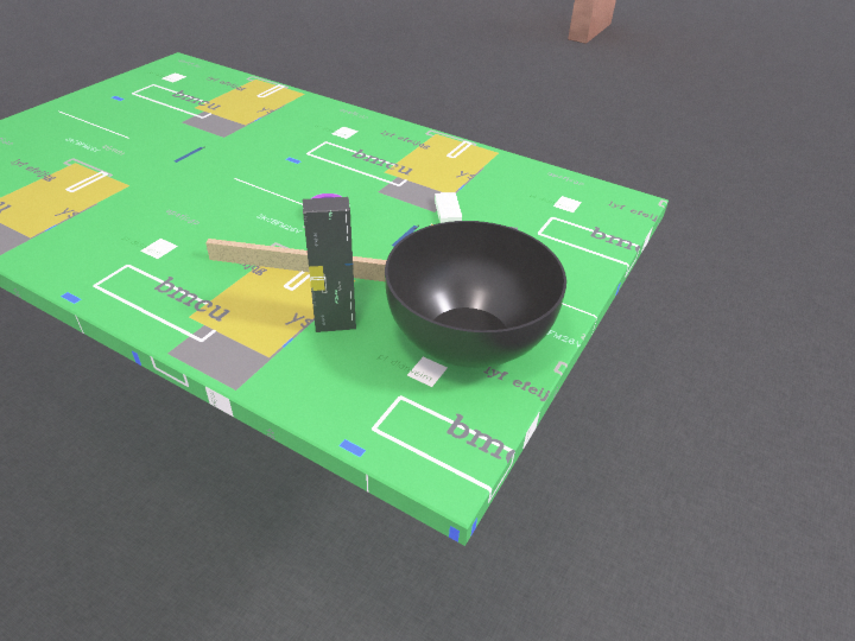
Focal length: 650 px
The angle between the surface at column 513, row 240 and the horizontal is 87 degrees.
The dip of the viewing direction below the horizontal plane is 42 degrees.
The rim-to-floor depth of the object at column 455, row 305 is 8.3cm.
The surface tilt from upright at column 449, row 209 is 90 degrees.
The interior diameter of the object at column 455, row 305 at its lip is 16.8cm.
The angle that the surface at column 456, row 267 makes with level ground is 59 degrees.
